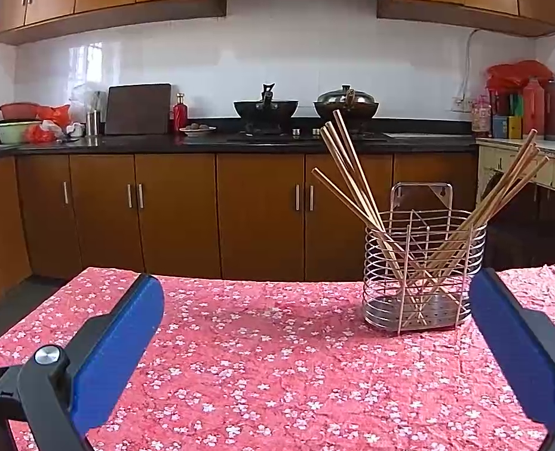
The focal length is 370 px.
Question: Find the distance between the spot at pixel [122, 37] and the camera.
Answer: 6.0 ft

Question: Find the distance between the spot at pixel [60, 82] and the camera.
Answer: 6.3 ft

Question: Find the distance between the spot at pixel [274, 191] and the camera.
Answer: 4.9 ft

Question: Find the distance between the spot at pixel [76, 173] and the camera.
Answer: 4.9 ft

